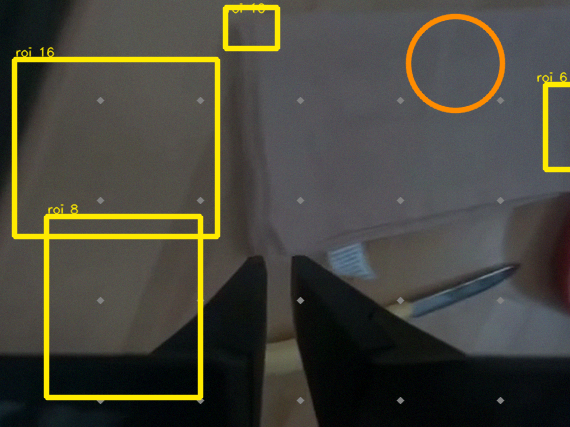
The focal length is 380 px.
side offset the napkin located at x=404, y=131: Right 3 inches.
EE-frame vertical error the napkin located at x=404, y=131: Up 1 inch.
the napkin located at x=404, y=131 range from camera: 8 inches.
